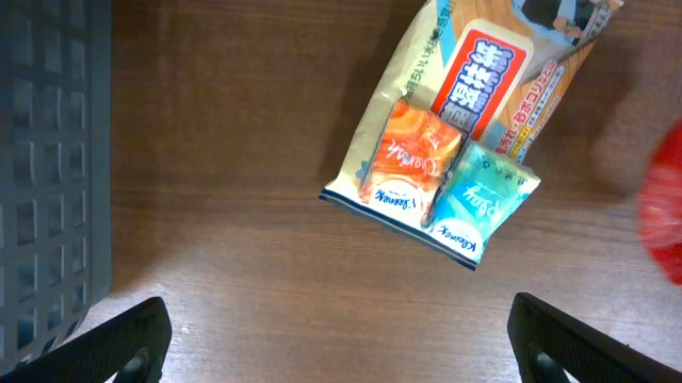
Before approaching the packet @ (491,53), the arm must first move 4.1 inches to the right and 2.1 inches up.
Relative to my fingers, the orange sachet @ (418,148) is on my right.
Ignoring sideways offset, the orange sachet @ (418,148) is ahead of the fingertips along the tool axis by 6.3 inches.
